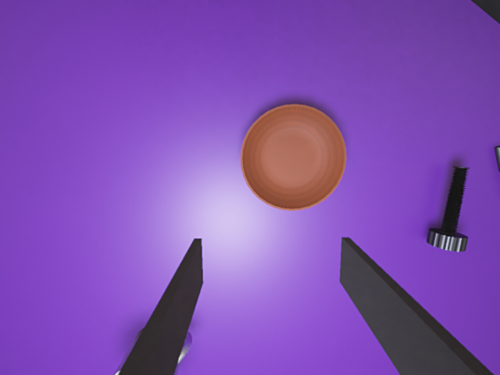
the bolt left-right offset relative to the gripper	0.277 m right
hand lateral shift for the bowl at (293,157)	0.055 m right
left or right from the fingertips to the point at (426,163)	right
